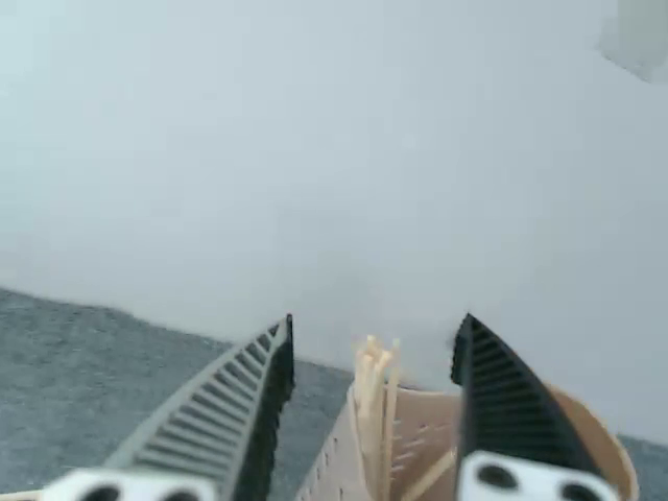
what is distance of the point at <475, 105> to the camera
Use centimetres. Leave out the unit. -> 32.3
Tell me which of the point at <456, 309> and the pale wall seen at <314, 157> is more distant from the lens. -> point at <456, 309>
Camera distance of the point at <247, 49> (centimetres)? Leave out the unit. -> 29.5
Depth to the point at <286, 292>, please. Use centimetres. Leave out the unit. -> 41.8
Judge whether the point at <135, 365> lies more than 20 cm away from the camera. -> Yes
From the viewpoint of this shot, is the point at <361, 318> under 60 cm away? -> Yes
